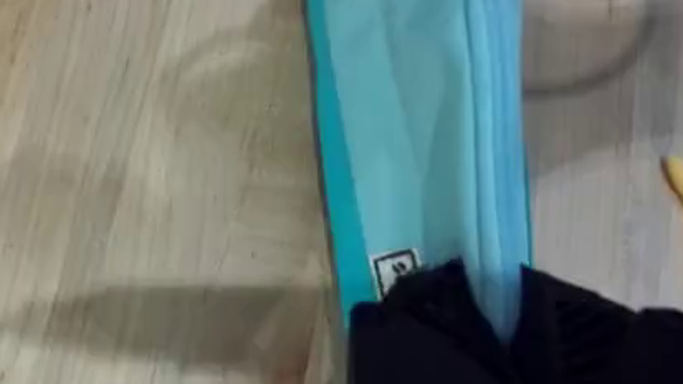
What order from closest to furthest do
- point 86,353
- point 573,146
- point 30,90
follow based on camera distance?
point 86,353
point 30,90
point 573,146

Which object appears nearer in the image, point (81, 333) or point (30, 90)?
point (81, 333)

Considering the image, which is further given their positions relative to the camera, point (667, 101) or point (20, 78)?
point (667, 101)

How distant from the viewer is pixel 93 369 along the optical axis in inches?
9.25

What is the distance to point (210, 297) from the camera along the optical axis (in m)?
0.25

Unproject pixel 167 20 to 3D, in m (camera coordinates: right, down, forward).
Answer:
(-0.078, -0.077, 0.278)

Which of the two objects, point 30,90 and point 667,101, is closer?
point 30,90

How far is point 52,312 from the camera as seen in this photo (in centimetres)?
23.9

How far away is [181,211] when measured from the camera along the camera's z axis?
257 mm

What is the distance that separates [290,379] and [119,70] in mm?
153

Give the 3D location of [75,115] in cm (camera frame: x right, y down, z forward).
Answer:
(-11.4, -3.3, 26.1)

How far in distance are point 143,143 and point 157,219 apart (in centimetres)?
3.4

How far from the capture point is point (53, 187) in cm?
25.1

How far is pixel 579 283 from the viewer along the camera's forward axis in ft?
0.90

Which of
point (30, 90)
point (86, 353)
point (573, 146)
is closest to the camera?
point (86, 353)

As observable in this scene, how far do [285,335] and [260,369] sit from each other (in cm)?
1.7

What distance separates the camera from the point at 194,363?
0.24 metres

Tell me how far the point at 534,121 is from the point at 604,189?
1.82 inches

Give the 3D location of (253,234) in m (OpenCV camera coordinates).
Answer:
(-0.038, 0.018, 0.259)

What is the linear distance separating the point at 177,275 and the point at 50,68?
106 millimetres

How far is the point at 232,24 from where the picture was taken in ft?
0.93

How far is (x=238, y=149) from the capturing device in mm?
267

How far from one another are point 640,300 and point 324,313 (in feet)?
0.48
